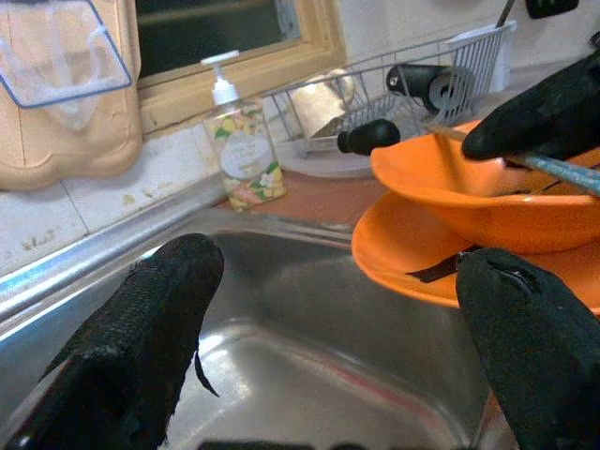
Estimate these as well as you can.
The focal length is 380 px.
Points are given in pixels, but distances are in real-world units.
| distance between the spot at (6, 90) and the spot at (549, 124) | 46.7 cm |
| camera range to the spot at (427, 112) | 54.7 cm |
| the spot at (65, 238) depth | 44.5 cm |
| closer one (the spot at (6, 90), the spot at (464, 135)) | the spot at (464, 135) |
| deeper object, the spot at (68, 311) vs the spot at (549, 124) | the spot at (68, 311) |
